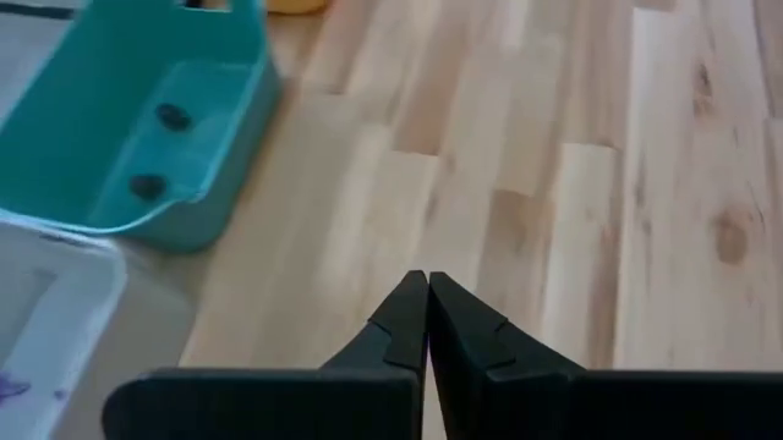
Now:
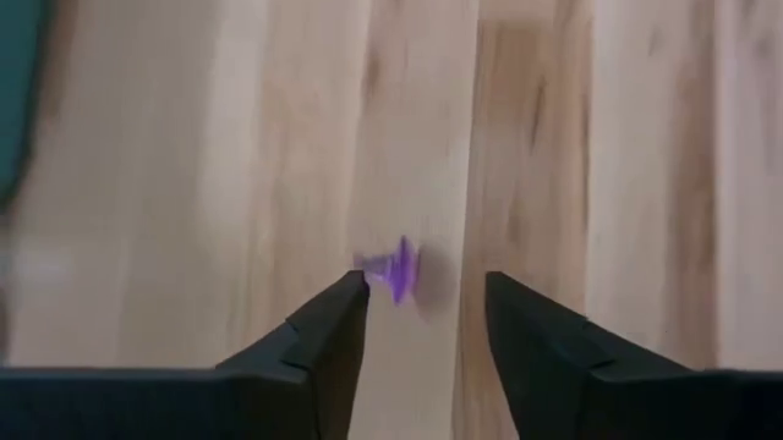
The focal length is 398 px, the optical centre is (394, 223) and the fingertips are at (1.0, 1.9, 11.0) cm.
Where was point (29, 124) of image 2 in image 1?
[233, 204]
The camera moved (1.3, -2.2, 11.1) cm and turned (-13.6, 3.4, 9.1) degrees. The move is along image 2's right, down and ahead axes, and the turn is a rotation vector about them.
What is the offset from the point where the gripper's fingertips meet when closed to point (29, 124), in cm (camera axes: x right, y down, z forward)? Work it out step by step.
In image 1: (233, 204)
Lens distortion: small
With the camera's turn undone = (233, 204) rotated by (13.6, -3.4, -9.1) degrees = (190, 135)
Disparity in x = 190 − 29 = 161 px
Pixels from centre = 190 − 394 = -204 px
Depth = (focal length × move right − pixels from centre × move ahead) ÷ disparity = (398 × 1.3 − (-204) × 11.1) ÷ 161 = (517.4 − (-2264.4)) ÷ 161 = 2781.8 ÷ 161 = 17.3 cm
Right of the camera ≈ -16.1 cm
Down from the camera ≈ -4.4 cm
Offset = (right, down, depth) − fingertips = (-16.1, -4.4, 17.3) − (1.0, 1.9, 11.0) = (-17.1, -6.3, 6.3) cm
Between the fingers? no
